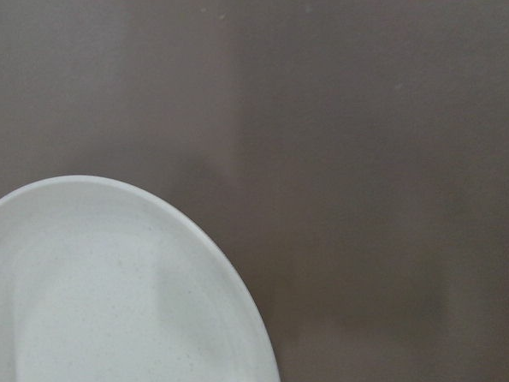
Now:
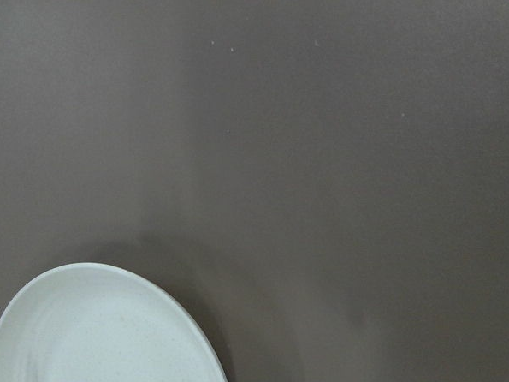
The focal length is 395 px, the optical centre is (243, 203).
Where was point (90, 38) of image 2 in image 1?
[53, 35]
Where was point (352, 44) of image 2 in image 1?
[283, 49]
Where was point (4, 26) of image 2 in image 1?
out of view
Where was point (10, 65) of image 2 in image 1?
out of view
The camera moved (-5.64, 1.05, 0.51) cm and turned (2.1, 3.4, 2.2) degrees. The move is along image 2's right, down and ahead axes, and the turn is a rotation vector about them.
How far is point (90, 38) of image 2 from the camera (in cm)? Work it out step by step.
Match in image 1: (53, 35)
Lens distortion: small
Without the rotation = (53, 35) rotated by (-2.1, -3.4, -2.2) degrees = (20, 55)
Parallax in x = 20 − 90 = -70 px
Pixels from centre = 20 − 243 = -223 px
Depth = (focal length × move right − pixels from centre × move ahead) / parallax = (395 × (-5.64) − (-223) × 0.51) / (-70) = (-2227.8 − (-113.73)) / (-70) = -2114.07 / (-70) = 30.2 cm
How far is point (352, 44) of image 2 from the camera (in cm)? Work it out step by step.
Match in image 1: (283, 49)
Lens distortion: small
Without the rotation = (283, 49) rotated by (-2.1, -3.4, -2.2) degrees = (254, 65)
Parallax in x = 254 − 352 = -98 px
Pixels from centre = 254 − 243 = 11 px
Depth = (focal length × move right − pixels from centre × move ahead) / parallax = (395 × (-5.64) − 11 × 0.51) / (-98) = (-2227.8 − 5.61) / (-98) = -2233.41 / (-98) = 22.8 cm
